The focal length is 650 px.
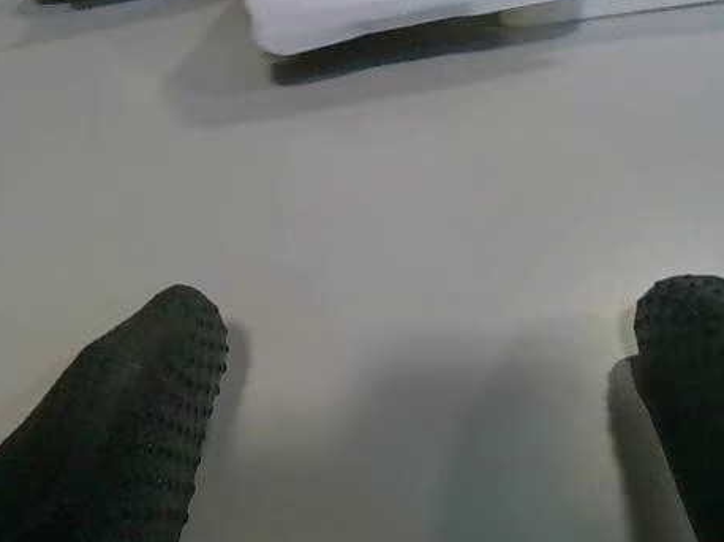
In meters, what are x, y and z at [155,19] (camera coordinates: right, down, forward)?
(-0.076, -0.092, 0.236)

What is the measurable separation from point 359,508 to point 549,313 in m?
0.049

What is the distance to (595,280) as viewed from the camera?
120mm

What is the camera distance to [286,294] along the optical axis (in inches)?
5.00

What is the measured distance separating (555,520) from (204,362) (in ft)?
0.181

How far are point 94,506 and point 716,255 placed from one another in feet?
0.373

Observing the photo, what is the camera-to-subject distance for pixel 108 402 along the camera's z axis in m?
0.067

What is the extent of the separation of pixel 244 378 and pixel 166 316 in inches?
1.21

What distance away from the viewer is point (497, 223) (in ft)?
0.440

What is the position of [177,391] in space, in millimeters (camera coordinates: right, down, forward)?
(-23, 15, 81)

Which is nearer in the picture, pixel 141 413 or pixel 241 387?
pixel 141 413

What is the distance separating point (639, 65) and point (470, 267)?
0.091 meters

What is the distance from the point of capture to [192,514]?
97 mm

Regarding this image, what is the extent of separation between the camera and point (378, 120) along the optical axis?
16.8 cm

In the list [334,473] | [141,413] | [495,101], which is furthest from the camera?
[495,101]

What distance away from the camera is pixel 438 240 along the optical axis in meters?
0.132

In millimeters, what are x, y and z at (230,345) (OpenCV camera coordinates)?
(-24, 14, 119)

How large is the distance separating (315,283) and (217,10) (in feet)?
0.486

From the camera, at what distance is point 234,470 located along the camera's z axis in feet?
0.334

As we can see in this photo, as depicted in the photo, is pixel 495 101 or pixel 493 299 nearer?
pixel 493 299

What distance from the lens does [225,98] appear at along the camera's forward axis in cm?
18.6

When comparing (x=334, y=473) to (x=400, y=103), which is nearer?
(x=334, y=473)

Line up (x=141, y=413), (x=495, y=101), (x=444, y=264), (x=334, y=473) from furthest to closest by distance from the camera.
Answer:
(x=495, y=101)
(x=444, y=264)
(x=334, y=473)
(x=141, y=413)
